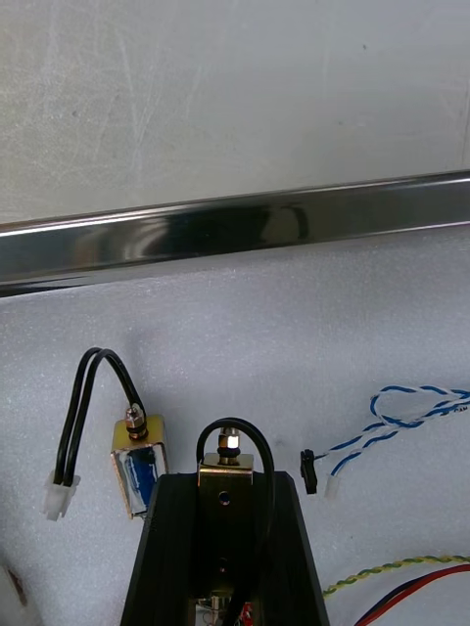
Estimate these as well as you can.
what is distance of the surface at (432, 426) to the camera 5.5 inches
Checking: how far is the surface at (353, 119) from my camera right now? 4.2 inches
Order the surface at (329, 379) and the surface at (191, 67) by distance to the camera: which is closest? the surface at (191, 67)
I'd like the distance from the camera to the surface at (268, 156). 4.2 inches
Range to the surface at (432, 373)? 5.2 inches
